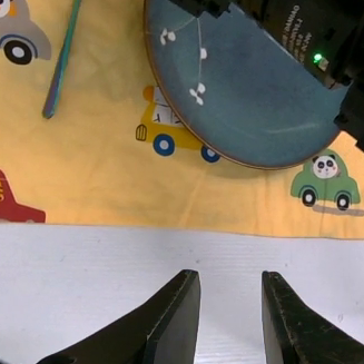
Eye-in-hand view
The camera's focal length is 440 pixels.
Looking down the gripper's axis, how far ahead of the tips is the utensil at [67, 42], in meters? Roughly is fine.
0.23 m.
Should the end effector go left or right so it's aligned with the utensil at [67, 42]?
Left.
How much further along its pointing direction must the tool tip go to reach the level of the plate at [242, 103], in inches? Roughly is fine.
10 in.
